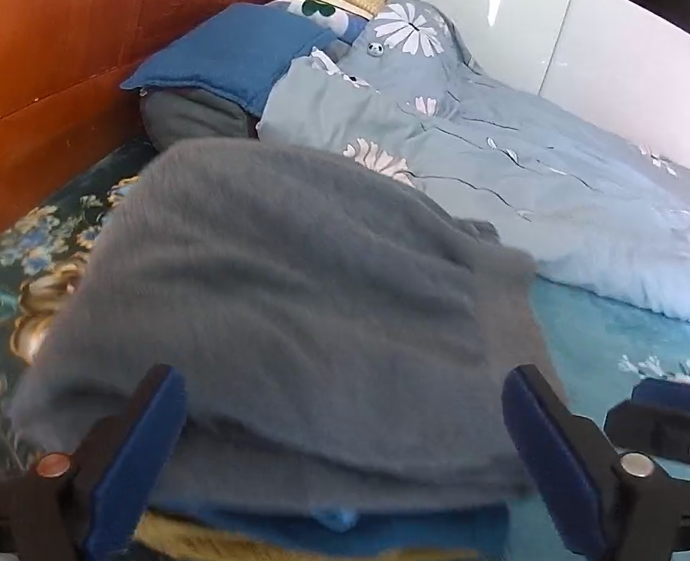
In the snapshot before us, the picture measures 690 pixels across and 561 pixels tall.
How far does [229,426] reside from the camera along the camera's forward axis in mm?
185

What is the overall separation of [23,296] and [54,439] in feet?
0.939

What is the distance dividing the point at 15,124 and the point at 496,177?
2.153 feet

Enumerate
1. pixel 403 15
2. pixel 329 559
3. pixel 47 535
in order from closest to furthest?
pixel 47 535 < pixel 329 559 < pixel 403 15

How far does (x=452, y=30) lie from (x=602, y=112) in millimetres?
815

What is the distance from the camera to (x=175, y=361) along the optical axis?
0.160 m

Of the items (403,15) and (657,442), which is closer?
(657,442)

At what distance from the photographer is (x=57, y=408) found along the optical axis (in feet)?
0.465

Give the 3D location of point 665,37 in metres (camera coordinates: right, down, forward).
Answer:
(1.350, -0.979, 1.385)

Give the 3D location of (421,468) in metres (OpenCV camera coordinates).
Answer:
(0.033, 0.082, 0.188)

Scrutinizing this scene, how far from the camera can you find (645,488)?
6.7 cm

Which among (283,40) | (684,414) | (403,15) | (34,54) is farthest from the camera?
(403,15)

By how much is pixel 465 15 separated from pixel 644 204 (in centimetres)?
115.7

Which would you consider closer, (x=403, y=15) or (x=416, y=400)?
(x=416, y=400)

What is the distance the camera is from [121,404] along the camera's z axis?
0.155 meters

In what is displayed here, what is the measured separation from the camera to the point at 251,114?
539 mm

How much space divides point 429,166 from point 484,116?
1.807ft

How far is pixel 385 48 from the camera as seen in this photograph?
0.848 m

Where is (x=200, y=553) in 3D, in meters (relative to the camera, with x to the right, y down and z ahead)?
(-0.086, 0.165, 0.234)

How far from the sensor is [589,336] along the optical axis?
1.698ft

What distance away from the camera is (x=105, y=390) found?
0.494ft

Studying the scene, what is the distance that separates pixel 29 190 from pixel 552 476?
1.843 feet

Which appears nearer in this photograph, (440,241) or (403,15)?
(440,241)
